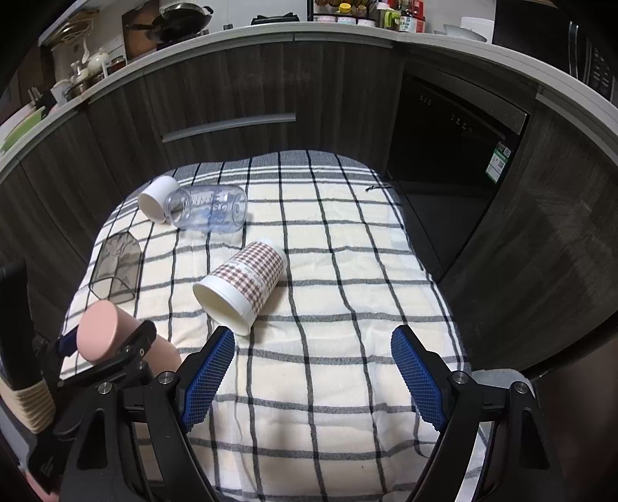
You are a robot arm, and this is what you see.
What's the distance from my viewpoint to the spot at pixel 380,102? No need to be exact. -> 76 centimetres from the camera.
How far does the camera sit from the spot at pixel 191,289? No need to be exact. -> That's 28 centimetres.
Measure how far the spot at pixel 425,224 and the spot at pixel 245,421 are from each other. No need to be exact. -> Roughly 76 centimetres in a straight line.
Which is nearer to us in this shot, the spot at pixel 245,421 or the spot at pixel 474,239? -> The spot at pixel 245,421, it seems.
